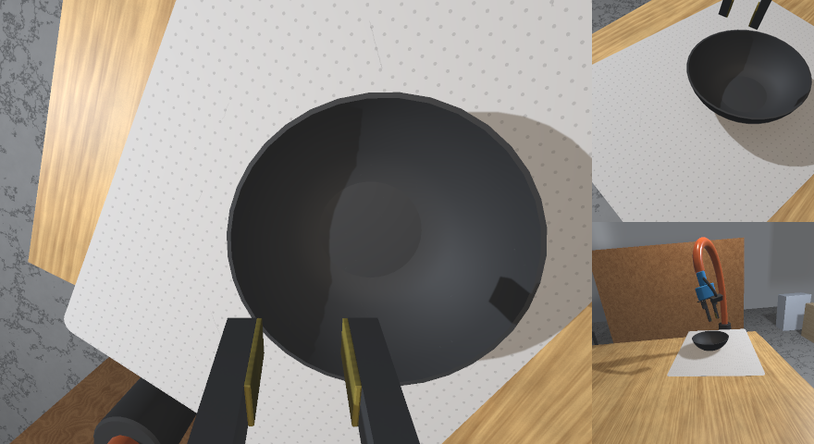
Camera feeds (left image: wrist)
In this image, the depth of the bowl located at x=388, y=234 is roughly 25 cm.
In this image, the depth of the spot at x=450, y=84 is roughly 22 cm.
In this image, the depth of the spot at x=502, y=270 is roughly 21 cm.
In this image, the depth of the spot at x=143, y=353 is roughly 34 cm.
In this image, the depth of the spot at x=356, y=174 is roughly 24 cm.
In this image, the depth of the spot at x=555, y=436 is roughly 27 cm.
